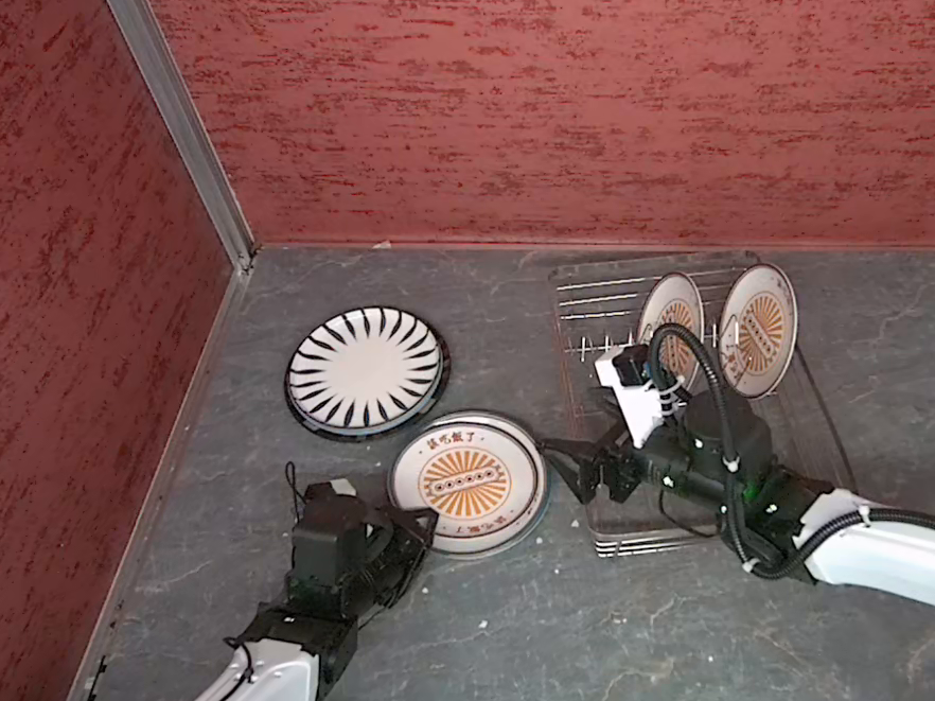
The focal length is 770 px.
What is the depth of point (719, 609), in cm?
87.8
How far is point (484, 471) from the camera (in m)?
0.963
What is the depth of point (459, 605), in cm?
88.1
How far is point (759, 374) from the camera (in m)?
1.019
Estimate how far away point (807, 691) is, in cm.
82.2
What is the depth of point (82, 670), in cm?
87.6
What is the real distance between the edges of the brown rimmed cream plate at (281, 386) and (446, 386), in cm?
22.3
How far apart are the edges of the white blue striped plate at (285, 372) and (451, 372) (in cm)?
22.7
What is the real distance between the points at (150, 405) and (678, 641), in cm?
74.3
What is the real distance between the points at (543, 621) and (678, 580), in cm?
16.5
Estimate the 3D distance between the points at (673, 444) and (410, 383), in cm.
45.0
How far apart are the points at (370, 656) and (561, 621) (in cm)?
21.2
